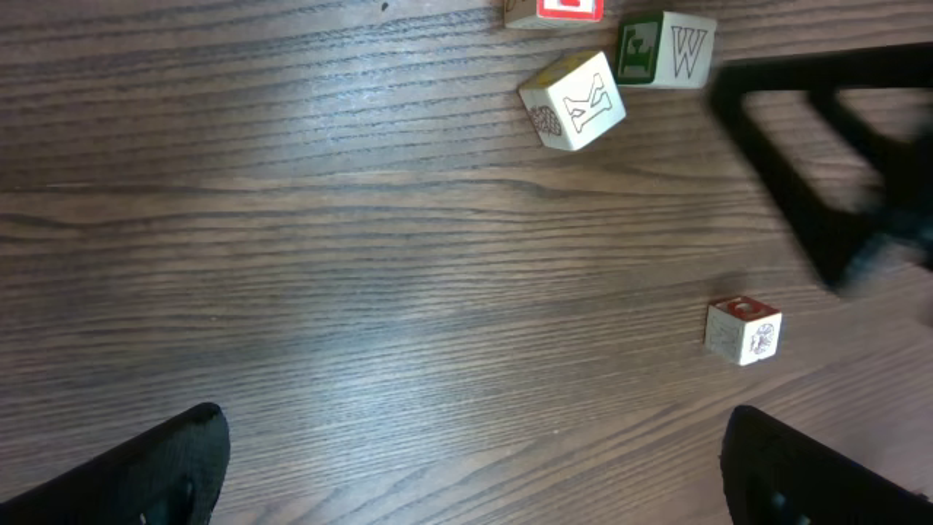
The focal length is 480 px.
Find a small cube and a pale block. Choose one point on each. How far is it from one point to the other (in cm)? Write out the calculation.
Small cube: pixel (744, 321), depth ≈ 28.0 cm
Pale block: pixel (665, 38), depth ≈ 20.1 cm
Offset in the image plane ≈ 15.3 cm
Depth offset = 28.0 - 20.1 = 7.9 cm
Distance = √(offset in the image plane² + depth offset²) = √(15.3² + 7.9²) = 17.2 cm
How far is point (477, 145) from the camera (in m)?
0.218
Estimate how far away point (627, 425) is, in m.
0.313
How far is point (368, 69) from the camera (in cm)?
19.2
